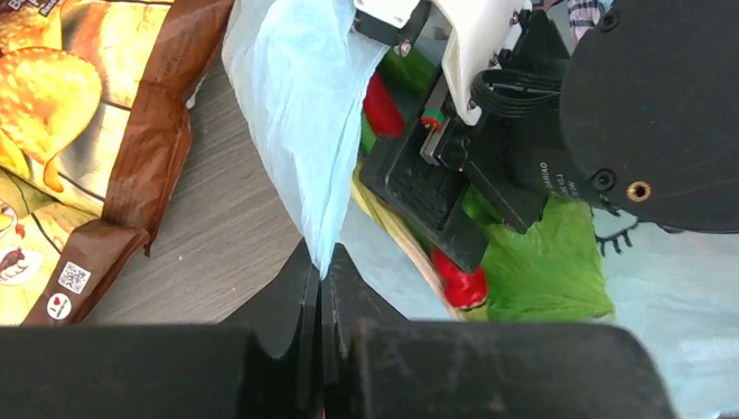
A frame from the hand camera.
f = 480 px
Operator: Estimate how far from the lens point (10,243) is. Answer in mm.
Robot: Maybe 260 millimetres.
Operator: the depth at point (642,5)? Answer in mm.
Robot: It's 108 millimetres away.
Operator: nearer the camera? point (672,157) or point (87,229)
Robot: Going with point (672,157).
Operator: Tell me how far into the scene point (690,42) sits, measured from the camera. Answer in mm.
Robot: 105 millimetres.
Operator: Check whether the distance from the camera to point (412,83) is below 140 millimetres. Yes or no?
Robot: No.
